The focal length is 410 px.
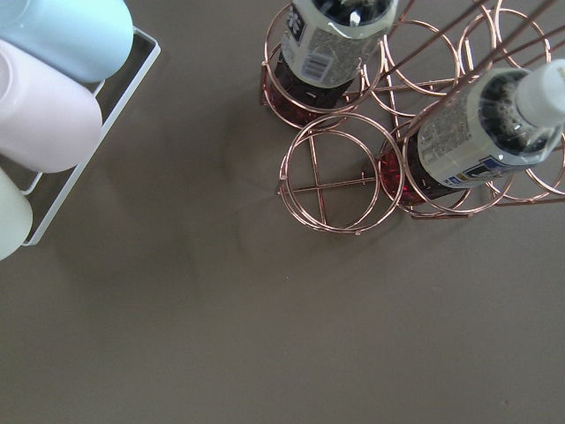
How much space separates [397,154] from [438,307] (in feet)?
0.59

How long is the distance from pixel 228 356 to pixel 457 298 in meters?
0.23

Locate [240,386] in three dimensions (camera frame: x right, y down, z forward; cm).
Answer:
(-4.1, 16.5, 39.3)

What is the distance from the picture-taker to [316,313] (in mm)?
401

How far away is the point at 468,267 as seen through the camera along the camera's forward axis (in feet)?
1.36

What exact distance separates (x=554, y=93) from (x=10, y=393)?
1.567 ft

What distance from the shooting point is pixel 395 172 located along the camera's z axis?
13.60 inches

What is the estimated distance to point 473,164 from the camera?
0.816ft

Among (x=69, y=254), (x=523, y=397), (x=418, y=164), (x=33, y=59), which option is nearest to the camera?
(x=33, y=59)

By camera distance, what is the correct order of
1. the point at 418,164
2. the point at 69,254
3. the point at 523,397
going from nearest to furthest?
the point at 418,164 → the point at 69,254 → the point at 523,397

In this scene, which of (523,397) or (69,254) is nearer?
(69,254)

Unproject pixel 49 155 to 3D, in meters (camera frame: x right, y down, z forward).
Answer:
(-0.160, -0.041, 0.282)

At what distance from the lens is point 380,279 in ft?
1.33

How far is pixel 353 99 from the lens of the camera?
40.9 cm

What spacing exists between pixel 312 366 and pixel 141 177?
0.804ft

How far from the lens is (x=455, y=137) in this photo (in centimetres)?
24.6

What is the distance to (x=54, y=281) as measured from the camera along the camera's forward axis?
1.256ft

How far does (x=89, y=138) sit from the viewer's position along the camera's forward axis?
0.978 ft

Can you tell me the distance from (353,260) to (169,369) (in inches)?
8.05

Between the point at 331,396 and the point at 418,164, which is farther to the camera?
the point at 331,396

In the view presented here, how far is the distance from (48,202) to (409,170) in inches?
12.70

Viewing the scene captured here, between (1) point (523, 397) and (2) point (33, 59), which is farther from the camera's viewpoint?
(1) point (523, 397)

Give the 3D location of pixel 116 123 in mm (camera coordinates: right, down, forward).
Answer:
(-158, -87, 391)
